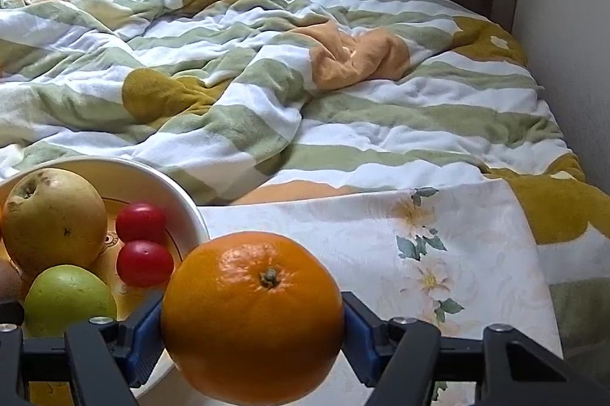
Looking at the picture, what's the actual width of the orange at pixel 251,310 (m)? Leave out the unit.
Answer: 0.048
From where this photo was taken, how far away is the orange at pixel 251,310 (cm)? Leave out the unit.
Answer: 10.5
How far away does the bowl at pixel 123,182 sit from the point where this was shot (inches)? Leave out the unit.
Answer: 12.1
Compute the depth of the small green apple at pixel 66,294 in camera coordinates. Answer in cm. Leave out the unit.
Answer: 20.9
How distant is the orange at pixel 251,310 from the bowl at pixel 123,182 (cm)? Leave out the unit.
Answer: 22.4
